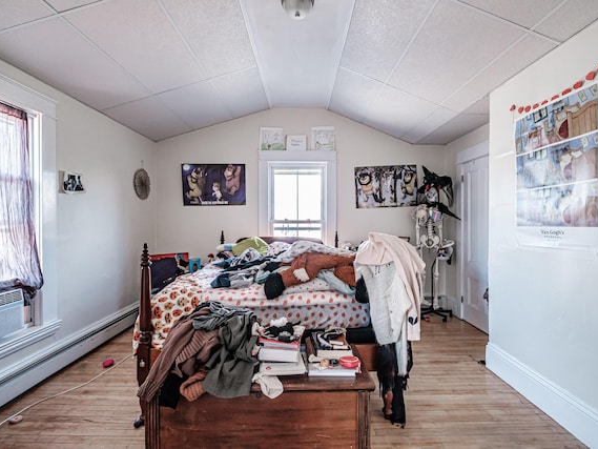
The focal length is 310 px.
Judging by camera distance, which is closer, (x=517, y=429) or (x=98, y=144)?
(x=517, y=429)

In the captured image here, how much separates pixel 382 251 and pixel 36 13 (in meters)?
2.45

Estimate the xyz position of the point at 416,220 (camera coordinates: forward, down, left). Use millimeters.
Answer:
(4095, -57, -1554)

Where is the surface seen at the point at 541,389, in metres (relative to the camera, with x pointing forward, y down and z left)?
(2.02, 1.07, -1.58)

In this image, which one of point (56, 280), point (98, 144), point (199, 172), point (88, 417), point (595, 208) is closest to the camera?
point (595, 208)

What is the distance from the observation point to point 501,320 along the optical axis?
2453 mm

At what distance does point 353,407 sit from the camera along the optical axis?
141 centimetres

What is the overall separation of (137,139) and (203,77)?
1.42 meters

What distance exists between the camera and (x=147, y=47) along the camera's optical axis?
7.64 feet

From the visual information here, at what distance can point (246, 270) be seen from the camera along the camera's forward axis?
2.38 m

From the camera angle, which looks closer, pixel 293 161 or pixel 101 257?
pixel 101 257

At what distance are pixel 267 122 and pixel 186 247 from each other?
2.04 m

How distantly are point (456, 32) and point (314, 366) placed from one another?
224 cm

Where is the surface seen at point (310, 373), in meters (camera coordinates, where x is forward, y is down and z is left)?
(1.47, 0.71, -0.05)

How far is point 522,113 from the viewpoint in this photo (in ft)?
7.17

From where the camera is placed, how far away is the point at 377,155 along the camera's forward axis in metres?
4.26

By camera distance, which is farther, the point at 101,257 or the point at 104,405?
the point at 101,257

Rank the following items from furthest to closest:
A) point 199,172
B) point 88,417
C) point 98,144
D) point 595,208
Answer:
1. point 199,172
2. point 98,144
3. point 88,417
4. point 595,208

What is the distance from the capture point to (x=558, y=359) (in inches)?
75.6

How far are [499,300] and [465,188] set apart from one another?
175 centimetres

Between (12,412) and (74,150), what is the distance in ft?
6.61

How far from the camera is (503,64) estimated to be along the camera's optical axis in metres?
2.19

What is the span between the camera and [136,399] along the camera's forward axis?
2.15 meters
